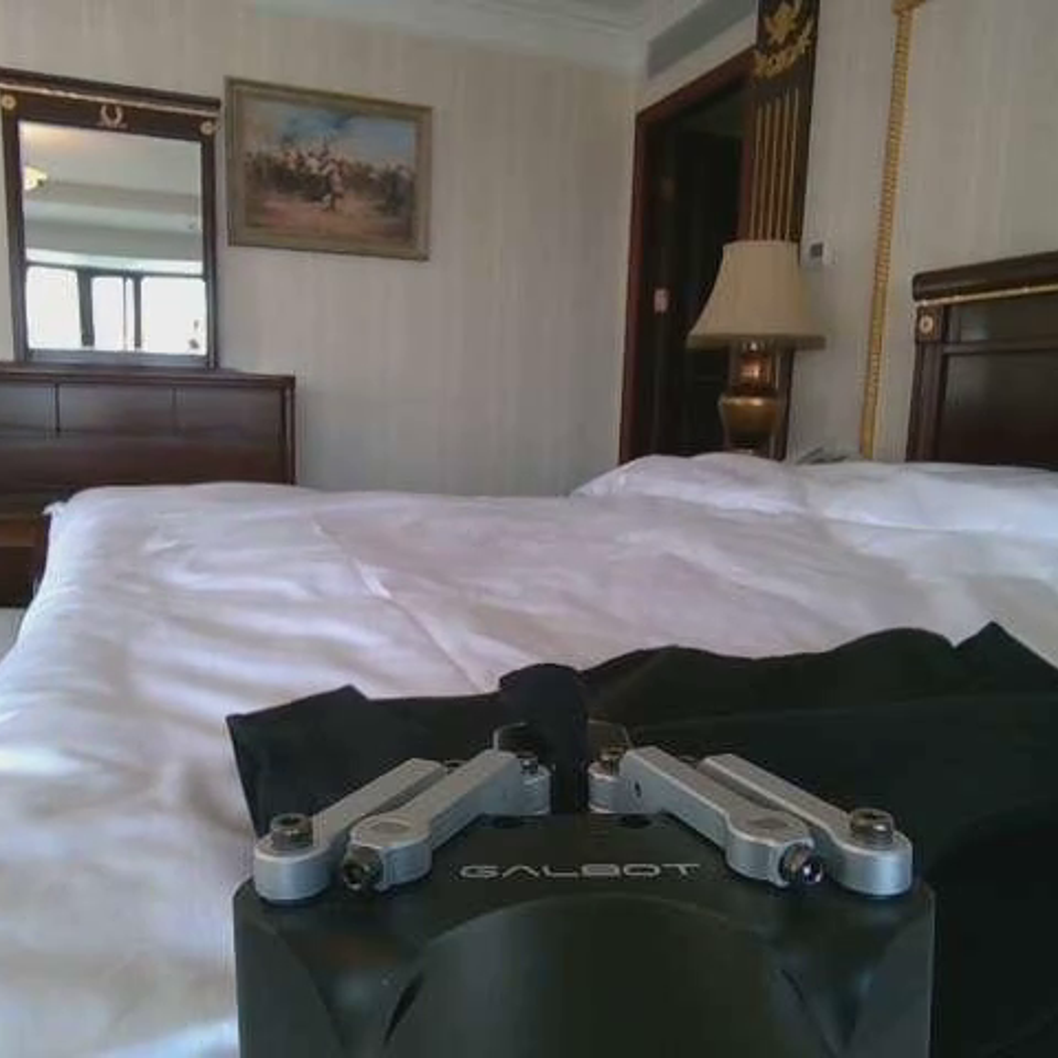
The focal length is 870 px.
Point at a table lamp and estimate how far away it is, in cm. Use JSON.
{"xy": [754, 318], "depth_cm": 262.0}
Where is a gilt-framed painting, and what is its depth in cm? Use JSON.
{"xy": [329, 170], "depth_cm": 341.2}
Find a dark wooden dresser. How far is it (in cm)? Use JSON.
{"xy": [14, 439], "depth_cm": 274.2}
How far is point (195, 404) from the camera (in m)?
2.929
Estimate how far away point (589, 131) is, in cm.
380.0
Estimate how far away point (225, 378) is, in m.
2.955
